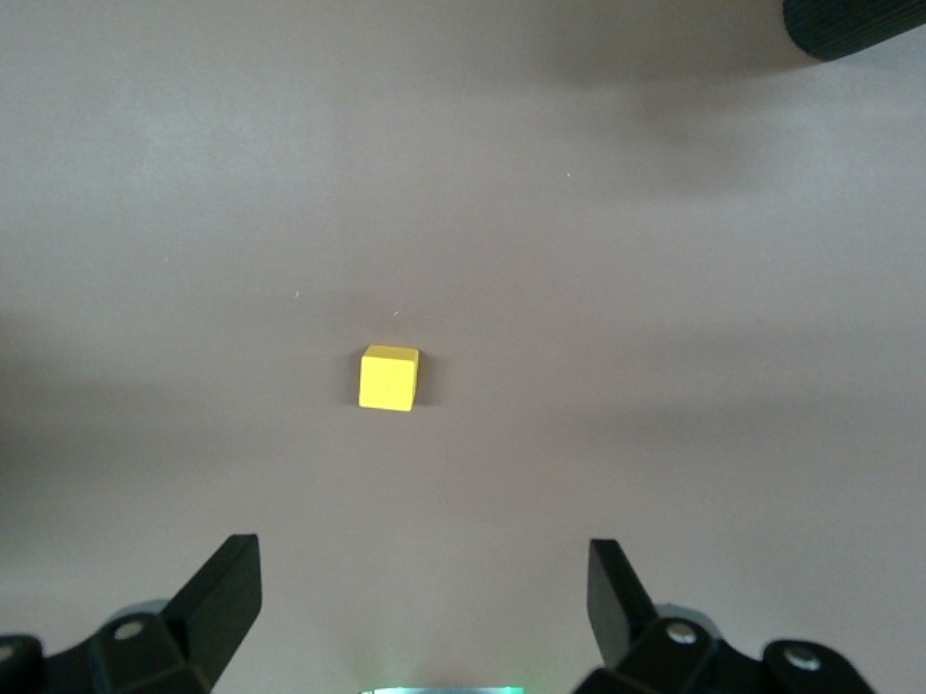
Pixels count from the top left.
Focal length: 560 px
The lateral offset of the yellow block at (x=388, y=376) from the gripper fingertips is 2.3 inches to the left.
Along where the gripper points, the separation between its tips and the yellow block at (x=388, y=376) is 14.2 inches.
